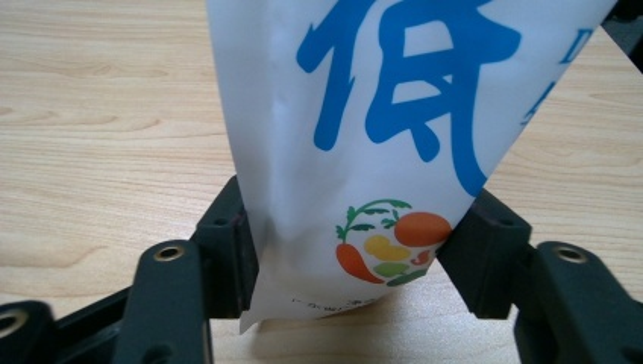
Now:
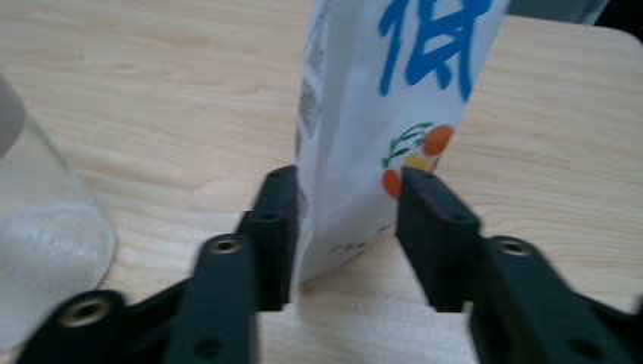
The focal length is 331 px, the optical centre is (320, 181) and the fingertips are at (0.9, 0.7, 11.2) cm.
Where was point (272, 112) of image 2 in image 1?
[174, 149]
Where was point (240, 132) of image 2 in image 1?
[134, 180]
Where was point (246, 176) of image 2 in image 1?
[136, 239]
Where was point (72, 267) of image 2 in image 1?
out of view
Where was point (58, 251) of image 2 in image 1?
out of view
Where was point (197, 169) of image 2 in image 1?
[77, 237]
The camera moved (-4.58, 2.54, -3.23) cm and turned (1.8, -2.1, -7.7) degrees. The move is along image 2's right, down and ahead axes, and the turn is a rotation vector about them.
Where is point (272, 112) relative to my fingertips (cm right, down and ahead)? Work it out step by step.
Match in image 1: (174, 149)
Lens distortion: small
With the camera's turn undone = (174, 149) rotated by (-1.8, 2.1, 7.7) degrees = (193, 142)
Parallax in x = 193 - 272 = -79 px
Pixels from centre = 193 - 320 = -127 px
Depth = (focal length * move right - pixels from centre * move ahead) / parallax = (331 * (-4.58) - (-127) * (-3.23)) / (-79) = (-1515.98 - 410.21) / (-79) = -1926.19 / (-79) = 24.4 cm
Right of the camera = (x - centre x) * depth / focal length = (272 - 320) * 24.4 / 331 = -3.5 cm
Down from the camera = (y - centre y) * depth / focal length = (112 - 181) * 24.4 / 331 = -5.1 cm
From the fingertips = (right, down, depth) - fingertips = (-3.5, -5.1, 24.4) - (0.9, 0.7, 11.2) = (-4.4, -5.8, 13.2) cm
Between the fingers? no
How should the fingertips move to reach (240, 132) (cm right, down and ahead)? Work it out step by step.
Match in image 1: (134, 180)
Lens distortion: small
With the camera's turn undone = (134, 180) rotated by (-1.8, 2.1, 7.7) degrees = (151, 167)
Parallax in x = 151 - 240 = -89 px
Pixels from centre = 151 - 320 = -169 px
Depth = (focal length * move right - pixels from centre * move ahead) / parallax = (331 * (-4.58) - (-169) * (-3.23)) / (-89) = (-1515.98 - 545.87) / (-89) = -2061.85 / (-89) = 23.2 cm
Right of the camera = (x - centre x) * depth / focal length = (240 - 320) * 23.2 / 331 = -5.6 cm
Down from the camera = (y - centre y) * depth / focal length = (132 - 181) * 23.2 / 331 = -3.4 cm
From the fingertips = (right, down, depth) - fingertips = (-5.6, -3.4, 23.2) - (0.9, 0.7, 11.2) = (-6.5, -4.1, 12.0) cm
Between the fingers? no
